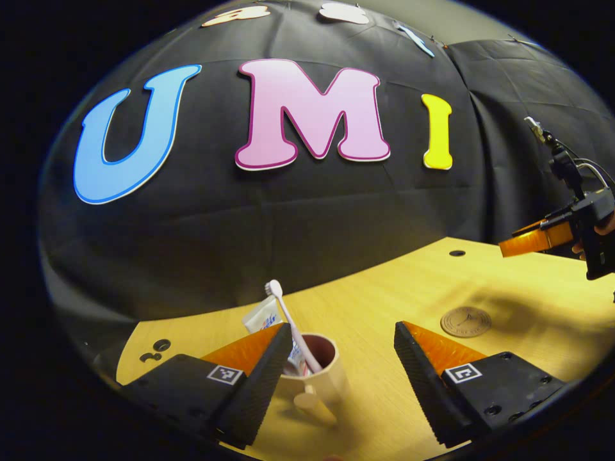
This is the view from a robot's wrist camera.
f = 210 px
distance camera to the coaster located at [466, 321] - 23 centimetres
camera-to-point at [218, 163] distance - 34 centimetres
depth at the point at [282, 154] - 37 centimetres
